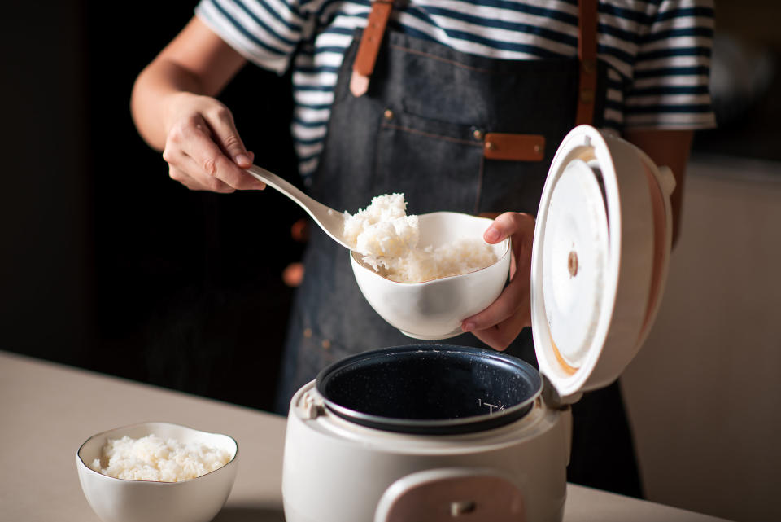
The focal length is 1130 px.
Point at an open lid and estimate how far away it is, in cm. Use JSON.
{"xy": [597, 260], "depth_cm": 75.1}
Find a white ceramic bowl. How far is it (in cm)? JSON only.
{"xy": [439, 293], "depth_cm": 90.9}
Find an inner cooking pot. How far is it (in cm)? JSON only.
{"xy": [430, 389], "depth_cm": 92.0}
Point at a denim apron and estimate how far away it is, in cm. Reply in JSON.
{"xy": [437, 177], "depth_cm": 119.4}
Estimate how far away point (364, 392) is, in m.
0.90
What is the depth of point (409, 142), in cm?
119.7
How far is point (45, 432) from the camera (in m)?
1.05
